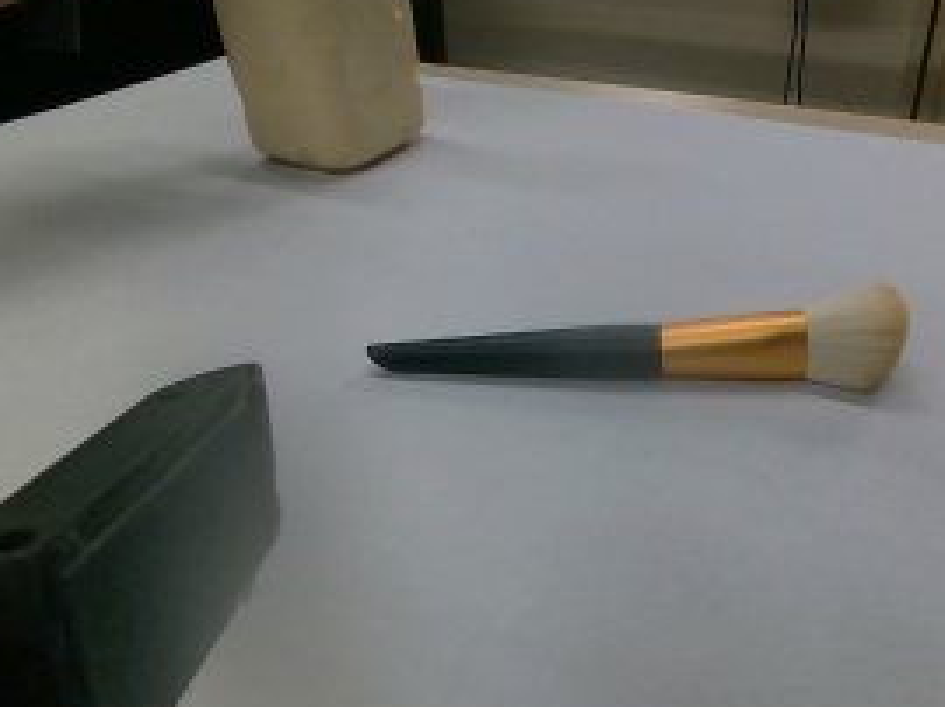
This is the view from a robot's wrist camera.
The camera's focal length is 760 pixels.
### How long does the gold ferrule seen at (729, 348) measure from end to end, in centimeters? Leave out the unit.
4.5

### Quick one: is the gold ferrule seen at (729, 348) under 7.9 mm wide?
nope

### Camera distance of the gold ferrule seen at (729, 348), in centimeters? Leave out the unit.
24.1

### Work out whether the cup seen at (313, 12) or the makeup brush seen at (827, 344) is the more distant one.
cup

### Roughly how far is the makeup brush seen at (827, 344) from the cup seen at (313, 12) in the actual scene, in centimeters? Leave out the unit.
28.9

